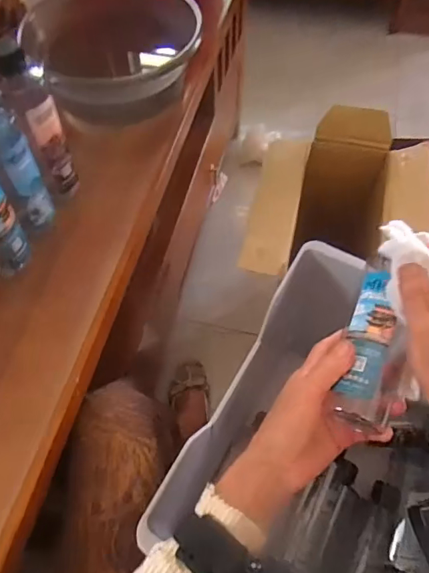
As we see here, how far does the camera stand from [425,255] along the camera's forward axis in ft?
1.153

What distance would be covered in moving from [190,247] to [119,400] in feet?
1.768

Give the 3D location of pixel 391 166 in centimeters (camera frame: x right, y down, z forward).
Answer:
(26.5, -17.9, 69.2)

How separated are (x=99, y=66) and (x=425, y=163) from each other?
50.3 cm

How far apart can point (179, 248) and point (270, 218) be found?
1.009 feet

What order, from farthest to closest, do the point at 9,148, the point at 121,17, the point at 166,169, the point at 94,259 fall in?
the point at 121,17 → the point at 166,169 → the point at 94,259 → the point at 9,148

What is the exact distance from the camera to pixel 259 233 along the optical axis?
25.25 inches

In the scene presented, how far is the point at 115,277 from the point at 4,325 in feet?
0.416

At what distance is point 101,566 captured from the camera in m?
0.405

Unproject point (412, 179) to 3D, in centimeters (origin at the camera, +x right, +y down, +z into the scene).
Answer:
(28.3, -15.3, 66.2)

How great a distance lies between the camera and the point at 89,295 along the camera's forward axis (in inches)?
20.61

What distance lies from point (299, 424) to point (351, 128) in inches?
20.64

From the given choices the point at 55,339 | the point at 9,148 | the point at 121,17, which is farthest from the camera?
the point at 121,17

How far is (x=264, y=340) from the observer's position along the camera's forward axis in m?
0.493

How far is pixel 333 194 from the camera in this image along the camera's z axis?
0.745 metres

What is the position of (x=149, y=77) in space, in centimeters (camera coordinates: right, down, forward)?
(-8.2, -26.2, 57.8)

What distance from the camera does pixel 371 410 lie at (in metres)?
0.354

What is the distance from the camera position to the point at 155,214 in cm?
58.0

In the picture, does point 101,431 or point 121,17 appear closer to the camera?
point 101,431

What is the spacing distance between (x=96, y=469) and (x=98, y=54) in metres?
0.583

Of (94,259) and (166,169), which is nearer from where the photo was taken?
(94,259)

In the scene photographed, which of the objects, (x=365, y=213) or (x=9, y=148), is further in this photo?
(x=365, y=213)

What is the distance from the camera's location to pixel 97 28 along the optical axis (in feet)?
2.214
